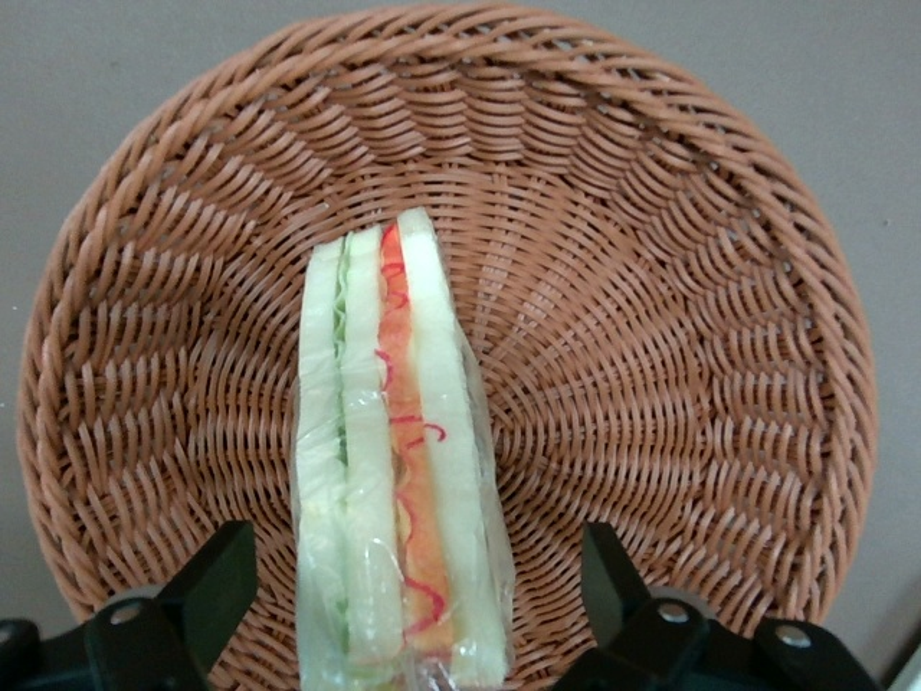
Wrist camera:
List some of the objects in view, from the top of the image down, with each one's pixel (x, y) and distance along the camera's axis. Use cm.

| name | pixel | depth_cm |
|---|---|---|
| brown wicker basket | [667, 328] | 22.7 |
| wrapped sandwich | [406, 569] | 13.1 |

